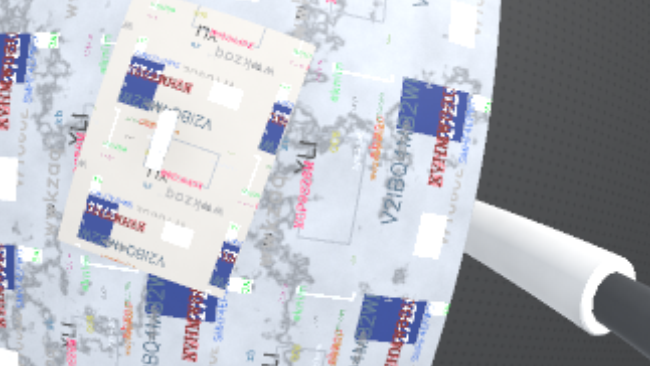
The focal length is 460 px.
Q: Less than 530mm between the lens and the book at pixel (x=210, y=147)? Yes or no?
A: Yes.
Q: Less than 100mm between the lens and the plug at pixel (x=161, y=139)? Yes or no?
A: No.
Q: Less than 600mm between the lens and the surface at (x=536, y=308)? Yes or no?
A: No.
Q: Less than 640mm between the lens and the surface at (x=620, y=194)? Yes or no?
A: No.
Q: Less than 800mm between the lens and the surface at (x=172, y=346)? Yes or no?
A: Yes.
Q: Less than 200mm between the lens and the surface at (x=15, y=270)? Yes or no?
A: No.
Q: What distance is there between the book at pixel (x=210, y=147) and the plug at pixel (x=161, y=139)? Use millimetres.
A: 39mm.
Q: More than 2400mm between the camera and the surface at (x=562, y=151)? Yes or no?
A: No.
